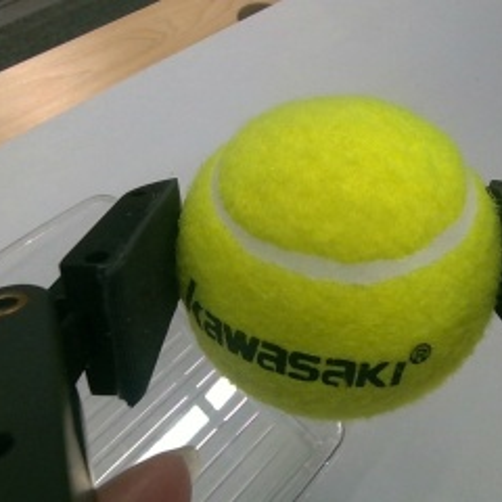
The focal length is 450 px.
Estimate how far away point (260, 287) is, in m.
0.083
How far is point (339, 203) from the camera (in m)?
0.082
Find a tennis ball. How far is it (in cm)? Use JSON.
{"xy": [337, 243], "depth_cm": 8.0}
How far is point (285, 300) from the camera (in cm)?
8.1
